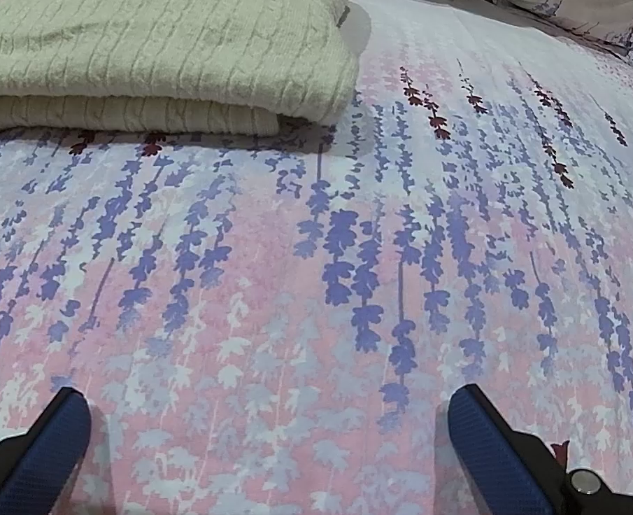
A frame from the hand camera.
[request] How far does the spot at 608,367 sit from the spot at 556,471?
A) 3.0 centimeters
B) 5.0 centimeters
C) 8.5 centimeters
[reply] C
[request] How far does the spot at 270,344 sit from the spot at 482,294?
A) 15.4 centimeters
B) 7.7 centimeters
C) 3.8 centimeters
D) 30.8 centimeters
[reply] B
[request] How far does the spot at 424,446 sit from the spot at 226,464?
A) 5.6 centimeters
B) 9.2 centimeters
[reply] A
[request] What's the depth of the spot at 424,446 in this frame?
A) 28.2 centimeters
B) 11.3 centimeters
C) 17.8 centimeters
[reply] B
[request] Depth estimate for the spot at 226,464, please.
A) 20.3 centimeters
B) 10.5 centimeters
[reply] B
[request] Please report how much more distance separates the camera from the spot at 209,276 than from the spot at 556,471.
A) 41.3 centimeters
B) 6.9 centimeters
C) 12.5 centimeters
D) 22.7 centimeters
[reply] B
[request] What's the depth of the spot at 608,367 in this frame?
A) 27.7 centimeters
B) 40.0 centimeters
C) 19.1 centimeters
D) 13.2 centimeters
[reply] D
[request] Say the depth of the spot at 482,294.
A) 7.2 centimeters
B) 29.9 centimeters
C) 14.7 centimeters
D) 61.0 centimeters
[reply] C
